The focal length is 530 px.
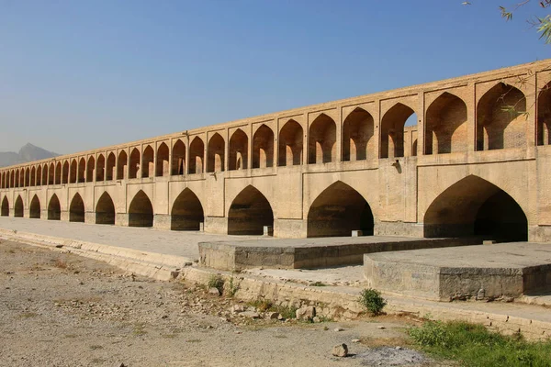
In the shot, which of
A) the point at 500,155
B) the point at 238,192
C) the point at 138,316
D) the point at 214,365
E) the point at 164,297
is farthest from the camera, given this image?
the point at 238,192

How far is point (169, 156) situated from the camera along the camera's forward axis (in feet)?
80.4

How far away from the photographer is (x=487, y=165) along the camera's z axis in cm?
1283

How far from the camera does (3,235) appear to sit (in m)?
23.4

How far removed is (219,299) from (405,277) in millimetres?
3544

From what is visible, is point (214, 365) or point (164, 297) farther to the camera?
point (164, 297)

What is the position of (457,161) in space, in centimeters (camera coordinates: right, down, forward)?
(454, -54, 1331)

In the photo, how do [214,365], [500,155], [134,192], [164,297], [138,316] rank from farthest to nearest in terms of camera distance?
1. [134,192]
2. [500,155]
3. [164,297]
4. [138,316]
5. [214,365]

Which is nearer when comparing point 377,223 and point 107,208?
point 377,223

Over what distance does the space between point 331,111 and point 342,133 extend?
3.00 feet

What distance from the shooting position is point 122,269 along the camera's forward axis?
13.4 meters

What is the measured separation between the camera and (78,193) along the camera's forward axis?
32812mm

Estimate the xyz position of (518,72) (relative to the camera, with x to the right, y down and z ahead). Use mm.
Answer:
(5605, -2575, 12344)

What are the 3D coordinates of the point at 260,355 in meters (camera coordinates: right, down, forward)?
(-0.15, 1.73, 5.38)

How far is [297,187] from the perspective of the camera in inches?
684

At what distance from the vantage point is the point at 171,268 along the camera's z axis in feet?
39.0

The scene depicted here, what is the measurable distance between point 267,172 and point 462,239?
277 inches

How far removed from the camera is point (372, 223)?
19.5 metres

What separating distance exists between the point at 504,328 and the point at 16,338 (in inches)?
223

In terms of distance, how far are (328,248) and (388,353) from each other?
238 inches

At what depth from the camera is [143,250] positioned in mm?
13984

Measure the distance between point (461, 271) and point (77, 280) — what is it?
7.87 m

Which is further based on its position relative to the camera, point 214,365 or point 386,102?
point 386,102
